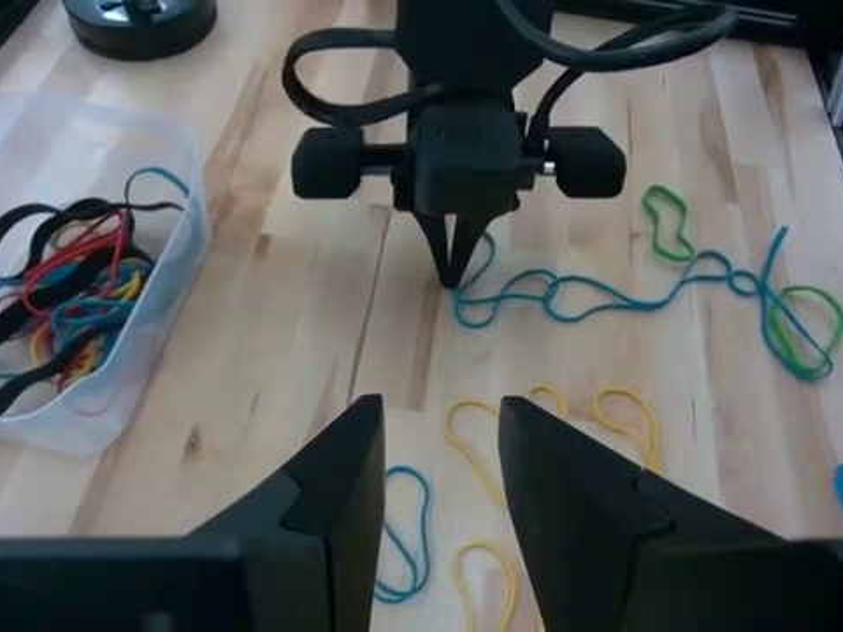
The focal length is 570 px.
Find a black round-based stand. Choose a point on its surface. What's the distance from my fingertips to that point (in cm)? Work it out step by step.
Where the fingertips would meet: at (445, 421), depth ≈ 11.0 cm
Black round-based stand: at (129, 28), depth ≈ 46.8 cm
Ahead = object depth − fingertip depth = 46.8 − 11.0 = 35.8 cm
Right of the fingertips ≈ -22.9 cm
Down from the fingertips ≈ -26.2 cm
Straight-line distance = √(ahead² + right² + down²) = √(35.8² + (-22.9)² + (-26.2)²) = 49.9 cm
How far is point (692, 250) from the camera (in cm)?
41.2
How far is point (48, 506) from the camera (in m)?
0.30
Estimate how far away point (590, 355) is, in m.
0.36
